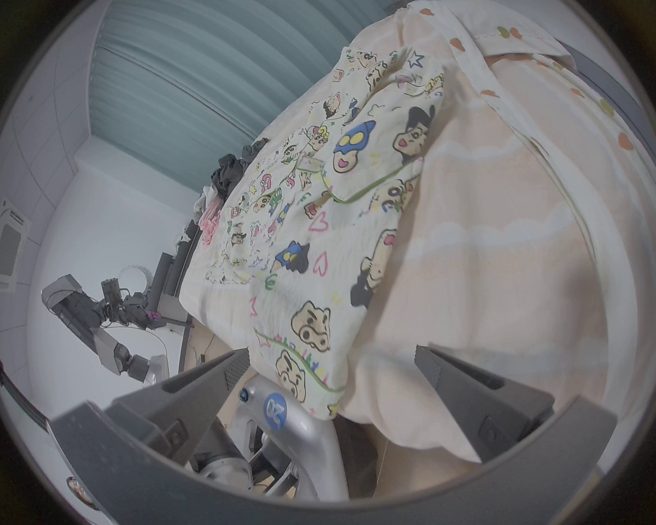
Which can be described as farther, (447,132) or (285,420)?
(285,420)

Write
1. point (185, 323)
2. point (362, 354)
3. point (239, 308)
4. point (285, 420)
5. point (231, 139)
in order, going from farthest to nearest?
point (185, 323), point (231, 139), point (285, 420), point (239, 308), point (362, 354)

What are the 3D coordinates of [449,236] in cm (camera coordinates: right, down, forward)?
(7.9, -1.7, 10.0)

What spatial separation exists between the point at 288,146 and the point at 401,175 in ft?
1.231

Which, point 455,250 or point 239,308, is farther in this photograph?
point 239,308

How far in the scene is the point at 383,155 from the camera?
135 millimetres

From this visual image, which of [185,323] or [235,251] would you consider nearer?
[235,251]

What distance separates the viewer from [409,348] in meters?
0.097

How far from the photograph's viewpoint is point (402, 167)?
5.34 inches

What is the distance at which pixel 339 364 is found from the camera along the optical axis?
0.382 ft

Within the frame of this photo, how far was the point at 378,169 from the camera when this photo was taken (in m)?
0.142

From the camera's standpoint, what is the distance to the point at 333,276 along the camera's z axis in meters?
0.144

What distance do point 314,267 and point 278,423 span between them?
440 mm

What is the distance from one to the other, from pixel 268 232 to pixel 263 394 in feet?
1.451

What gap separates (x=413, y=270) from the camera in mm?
110

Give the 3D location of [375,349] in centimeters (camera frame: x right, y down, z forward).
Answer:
(3.3, 5.9, 11.0)

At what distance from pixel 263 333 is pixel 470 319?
0.584ft

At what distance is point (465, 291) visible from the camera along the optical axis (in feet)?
0.279

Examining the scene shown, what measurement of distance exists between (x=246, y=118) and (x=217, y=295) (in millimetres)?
1789

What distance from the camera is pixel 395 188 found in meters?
0.127

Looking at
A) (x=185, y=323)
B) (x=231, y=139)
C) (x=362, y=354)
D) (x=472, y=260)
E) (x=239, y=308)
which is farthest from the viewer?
(x=185, y=323)

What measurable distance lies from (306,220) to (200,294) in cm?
56.1

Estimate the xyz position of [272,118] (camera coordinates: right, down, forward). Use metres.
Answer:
(-0.506, -1.331, 1.310)
